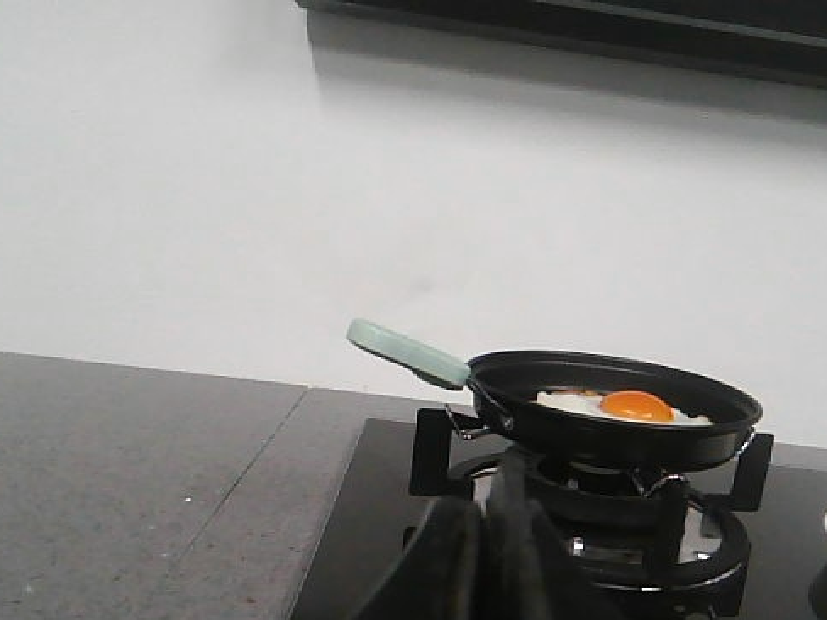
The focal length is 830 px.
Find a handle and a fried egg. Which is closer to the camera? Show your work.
Handle: pixel (444, 371), depth: about 39.1 cm
Fried egg: pixel (624, 405), depth: about 46.1 cm
Depths: 39.1 < 46.1
Closer: handle
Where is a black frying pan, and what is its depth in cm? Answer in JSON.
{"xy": [565, 368], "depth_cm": 52.8}
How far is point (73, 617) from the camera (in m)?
0.33
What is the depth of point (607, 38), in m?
0.65
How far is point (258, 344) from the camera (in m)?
0.72
